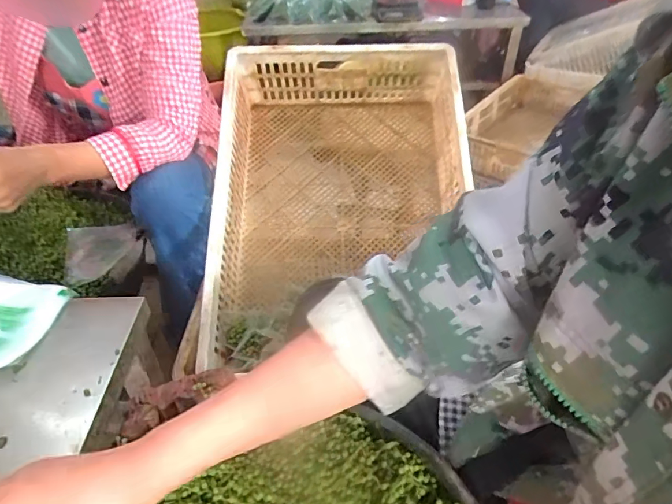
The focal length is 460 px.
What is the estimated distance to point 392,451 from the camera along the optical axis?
0.42 meters

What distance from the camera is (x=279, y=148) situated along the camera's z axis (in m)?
1.04

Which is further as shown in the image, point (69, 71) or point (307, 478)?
point (69, 71)

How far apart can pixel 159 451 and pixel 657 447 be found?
0.28m

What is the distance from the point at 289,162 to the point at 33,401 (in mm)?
683

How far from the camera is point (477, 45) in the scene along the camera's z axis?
7.372 feet

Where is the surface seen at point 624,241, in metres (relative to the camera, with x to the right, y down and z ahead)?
(0.132, -0.005, 0.210)

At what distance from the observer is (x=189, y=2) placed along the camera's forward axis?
0.75 m

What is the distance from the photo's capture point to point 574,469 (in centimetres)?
34.4

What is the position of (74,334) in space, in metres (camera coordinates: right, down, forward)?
(-0.297, 0.094, 0.521)

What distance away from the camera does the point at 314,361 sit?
33.0cm

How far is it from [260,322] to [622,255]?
2.250 ft

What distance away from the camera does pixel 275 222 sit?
953 mm

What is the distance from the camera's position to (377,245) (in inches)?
36.52

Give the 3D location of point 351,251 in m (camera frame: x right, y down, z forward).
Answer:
(0.030, -0.002, 0.925)

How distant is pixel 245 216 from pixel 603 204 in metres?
0.80

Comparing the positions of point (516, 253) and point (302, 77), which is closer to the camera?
point (516, 253)

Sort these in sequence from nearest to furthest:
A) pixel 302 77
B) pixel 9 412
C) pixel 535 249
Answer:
pixel 535 249
pixel 9 412
pixel 302 77

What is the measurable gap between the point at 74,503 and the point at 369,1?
205.6cm

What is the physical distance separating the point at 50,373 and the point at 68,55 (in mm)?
570

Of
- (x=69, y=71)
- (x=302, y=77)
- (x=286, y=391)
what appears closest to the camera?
(x=286, y=391)

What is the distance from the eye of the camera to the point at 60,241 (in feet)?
2.63

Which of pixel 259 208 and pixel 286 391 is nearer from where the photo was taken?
pixel 286 391
